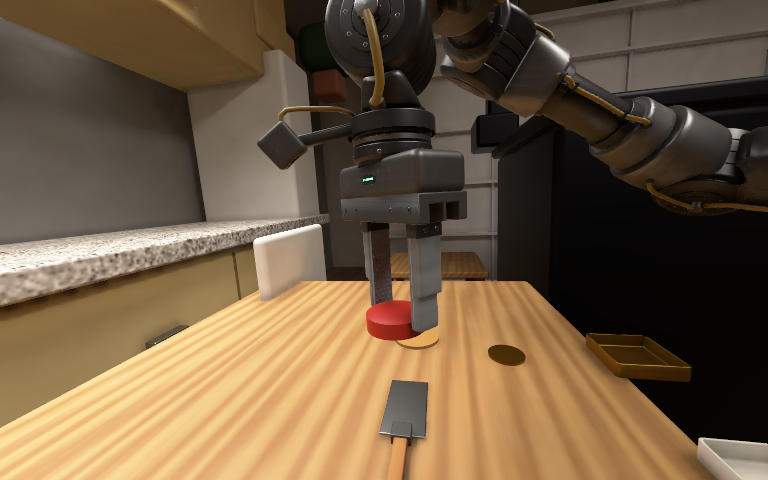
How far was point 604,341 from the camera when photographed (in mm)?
491

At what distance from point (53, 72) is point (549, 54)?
197.5 centimetres

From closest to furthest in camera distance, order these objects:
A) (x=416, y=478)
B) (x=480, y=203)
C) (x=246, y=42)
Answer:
(x=416, y=478), (x=246, y=42), (x=480, y=203)

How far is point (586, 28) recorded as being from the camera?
2.59 meters

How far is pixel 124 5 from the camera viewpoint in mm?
1020

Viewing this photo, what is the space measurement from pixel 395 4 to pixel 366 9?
20 millimetres

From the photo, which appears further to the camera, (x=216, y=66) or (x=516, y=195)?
(x=216, y=66)

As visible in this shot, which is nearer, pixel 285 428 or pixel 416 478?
pixel 416 478

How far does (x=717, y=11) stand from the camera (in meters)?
2.40

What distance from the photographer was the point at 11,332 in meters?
0.57

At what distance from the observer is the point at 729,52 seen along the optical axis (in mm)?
2425

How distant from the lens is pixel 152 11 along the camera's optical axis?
105.9 centimetres

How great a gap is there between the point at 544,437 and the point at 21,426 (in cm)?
69.4

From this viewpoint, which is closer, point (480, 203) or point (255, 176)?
point (255, 176)

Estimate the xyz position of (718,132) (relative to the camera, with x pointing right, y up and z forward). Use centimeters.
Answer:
(44.0, 14.2, 36.4)

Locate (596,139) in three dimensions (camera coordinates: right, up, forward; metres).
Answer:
(0.318, 0.150, 0.414)

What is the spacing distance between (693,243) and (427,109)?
2573mm

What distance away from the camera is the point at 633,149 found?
389mm

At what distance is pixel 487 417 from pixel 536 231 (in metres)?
0.91

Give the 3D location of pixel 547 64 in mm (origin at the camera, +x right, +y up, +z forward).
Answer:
(216, 232, 365)

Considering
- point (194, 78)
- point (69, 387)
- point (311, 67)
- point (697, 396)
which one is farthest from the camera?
point (311, 67)

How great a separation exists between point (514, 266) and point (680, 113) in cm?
112.6

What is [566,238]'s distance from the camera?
93.0 cm
